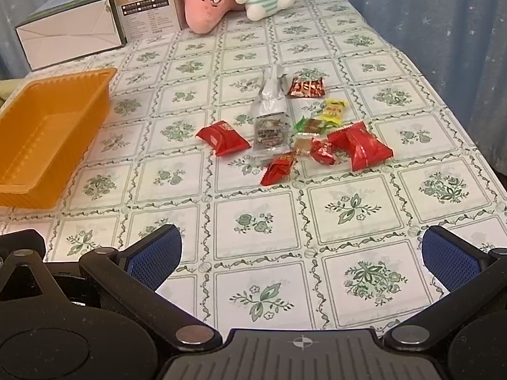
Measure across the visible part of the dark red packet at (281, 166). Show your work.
Physical span ~ 4.9 cm
Edges: (263, 185), (294, 154)
Span in pixels = sqrt((294 - 263)**2 + (185 - 154)**2) = 44 px
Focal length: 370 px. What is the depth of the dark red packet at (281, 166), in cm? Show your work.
Depth = focal length * physical span / span in pixels = 370 * 4.9 / 44 = 41.2 cm
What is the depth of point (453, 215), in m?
0.35
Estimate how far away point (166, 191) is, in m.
0.41
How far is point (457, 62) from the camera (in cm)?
107.1
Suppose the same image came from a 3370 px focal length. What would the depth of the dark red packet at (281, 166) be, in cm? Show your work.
Depth = focal length * physical span / span in pixels = 3370 * 4.9 / 44 = 375.3 cm
